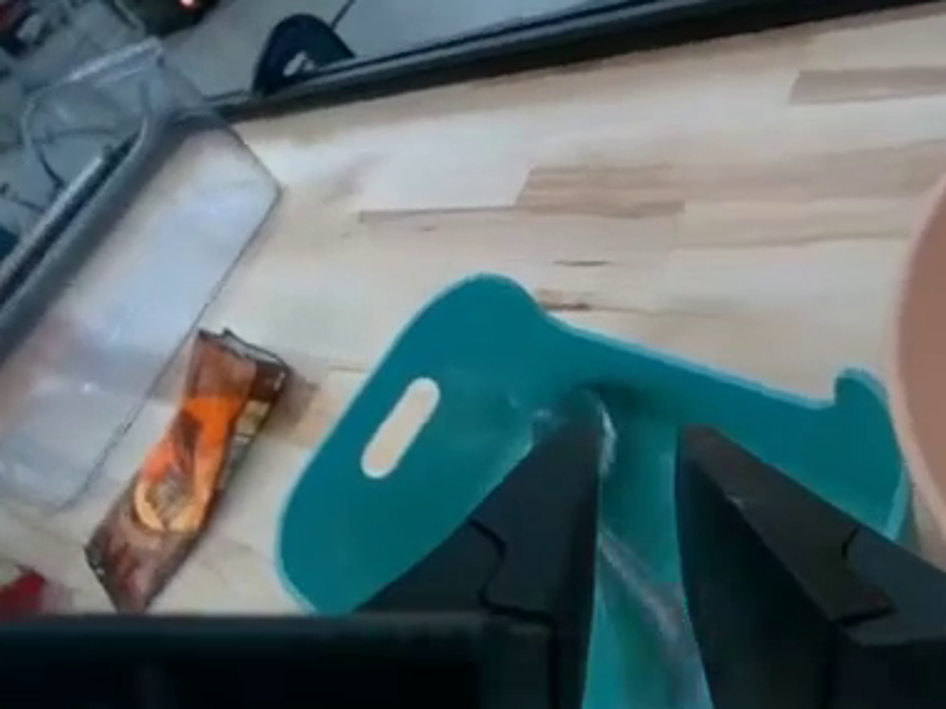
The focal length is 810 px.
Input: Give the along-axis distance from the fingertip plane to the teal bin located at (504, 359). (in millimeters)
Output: 142 millimeters from the fingertips.
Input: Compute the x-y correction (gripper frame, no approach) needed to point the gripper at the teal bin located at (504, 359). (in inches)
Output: It's 1.2 inches to the left and 1.9 inches down in the gripper's frame.
